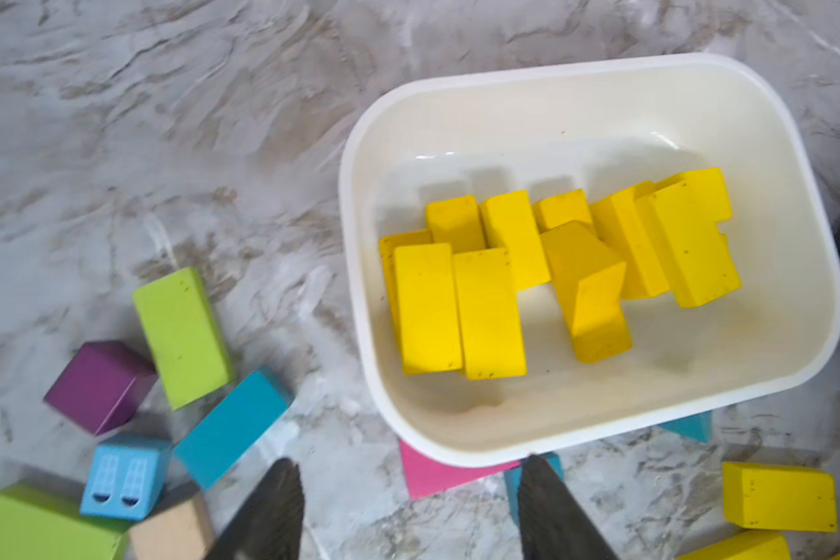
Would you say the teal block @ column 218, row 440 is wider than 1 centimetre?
yep

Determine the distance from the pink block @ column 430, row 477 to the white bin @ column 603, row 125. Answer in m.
approximately 0.213 metres

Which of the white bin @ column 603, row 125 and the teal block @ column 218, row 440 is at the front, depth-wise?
the teal block

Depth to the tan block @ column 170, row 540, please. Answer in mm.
approximately 204 millimetres

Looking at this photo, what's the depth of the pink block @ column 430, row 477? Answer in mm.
approximately 226 millimetres

